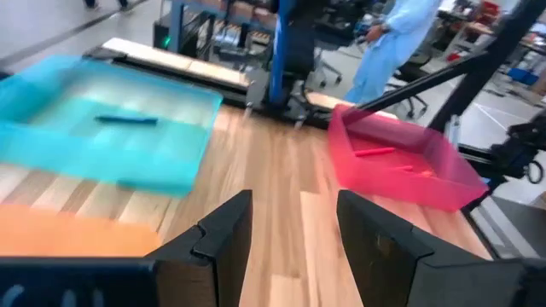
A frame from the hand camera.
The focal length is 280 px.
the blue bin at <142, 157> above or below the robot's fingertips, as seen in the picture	Above.
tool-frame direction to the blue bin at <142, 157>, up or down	Down.
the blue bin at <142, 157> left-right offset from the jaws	Left 16.6cm.
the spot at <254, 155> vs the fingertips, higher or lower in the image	Higher.
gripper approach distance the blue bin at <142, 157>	20.5cm.
